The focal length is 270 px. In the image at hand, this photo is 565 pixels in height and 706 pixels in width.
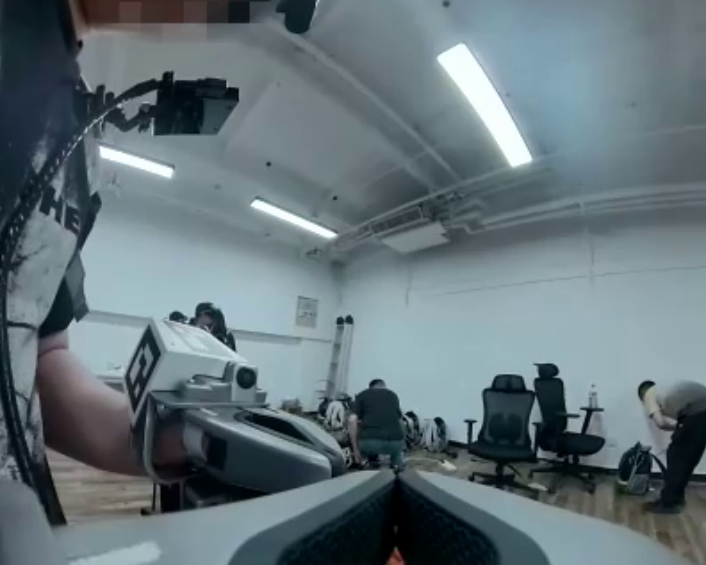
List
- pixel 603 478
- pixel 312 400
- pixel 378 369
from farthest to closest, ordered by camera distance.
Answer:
pixel 312 400 → pixel 378 369 → pixel 603 478

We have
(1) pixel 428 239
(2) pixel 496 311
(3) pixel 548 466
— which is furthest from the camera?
(1) pixel 428 239

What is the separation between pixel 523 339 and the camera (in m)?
2.717

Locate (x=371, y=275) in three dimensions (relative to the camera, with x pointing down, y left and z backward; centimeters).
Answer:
(-14.0, -34.6, -512.7)

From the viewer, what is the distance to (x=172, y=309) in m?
3.729

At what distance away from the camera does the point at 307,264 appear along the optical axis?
532.3cm

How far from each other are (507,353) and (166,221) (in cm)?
502.7

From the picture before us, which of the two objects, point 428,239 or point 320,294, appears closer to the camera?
point 428,239

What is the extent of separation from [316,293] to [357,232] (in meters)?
1.536

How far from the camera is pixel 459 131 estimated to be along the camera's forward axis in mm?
2731

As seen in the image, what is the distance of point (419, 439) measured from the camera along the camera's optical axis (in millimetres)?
3061

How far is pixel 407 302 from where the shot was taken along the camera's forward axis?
4.283 meters

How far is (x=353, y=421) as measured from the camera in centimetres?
238.8

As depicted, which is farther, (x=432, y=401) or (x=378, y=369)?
(x=378, y=369)

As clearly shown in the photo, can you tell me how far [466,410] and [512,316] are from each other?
1.354 metres

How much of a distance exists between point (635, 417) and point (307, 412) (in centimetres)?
506.8

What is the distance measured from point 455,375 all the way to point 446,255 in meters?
1.782

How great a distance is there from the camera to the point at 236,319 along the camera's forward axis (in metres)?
4.323

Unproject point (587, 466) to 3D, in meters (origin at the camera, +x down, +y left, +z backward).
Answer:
(1.787, -2.370, -1.693)

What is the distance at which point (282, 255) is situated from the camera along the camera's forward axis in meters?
4.985

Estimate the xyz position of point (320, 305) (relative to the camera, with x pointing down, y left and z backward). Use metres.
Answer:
(0.446, 0.655, -5.394)

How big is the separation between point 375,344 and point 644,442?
4.013 m

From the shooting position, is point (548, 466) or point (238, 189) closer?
point (548, 466)
